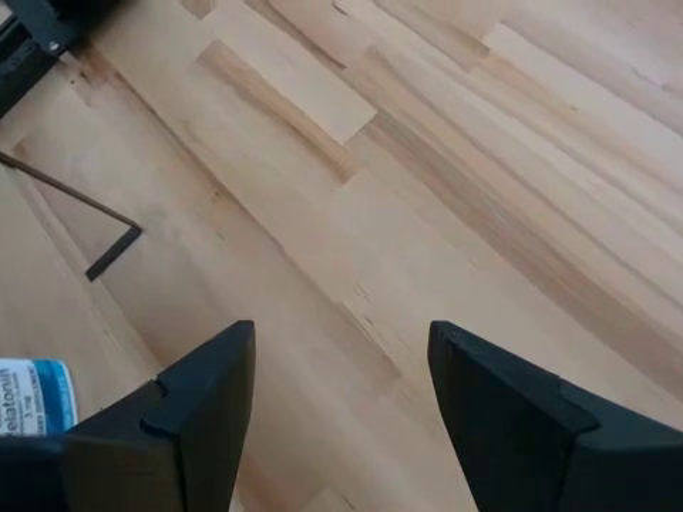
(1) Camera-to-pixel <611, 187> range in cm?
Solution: 34.1cm
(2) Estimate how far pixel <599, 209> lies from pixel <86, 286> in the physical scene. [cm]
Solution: 33.6cm
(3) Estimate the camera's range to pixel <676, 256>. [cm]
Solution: 32.2cm
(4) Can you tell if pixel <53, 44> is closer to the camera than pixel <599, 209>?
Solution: No
